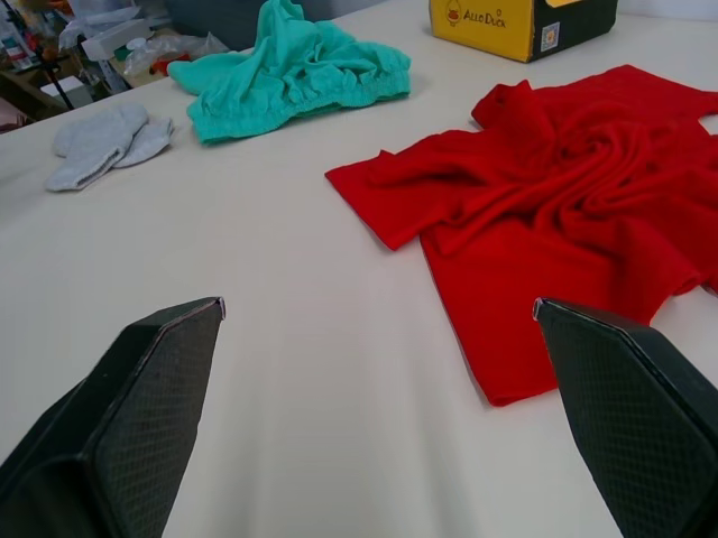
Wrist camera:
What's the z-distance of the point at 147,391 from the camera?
6.5 cm from the camera.
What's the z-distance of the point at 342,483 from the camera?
17.4 cm from the camera.
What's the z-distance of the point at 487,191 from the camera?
27.9 cm from the camera.
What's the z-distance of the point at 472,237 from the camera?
27.1 cm from the camera.
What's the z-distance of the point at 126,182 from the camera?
43.6 cm from the camera.
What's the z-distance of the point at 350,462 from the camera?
18.0 cm from the camera.
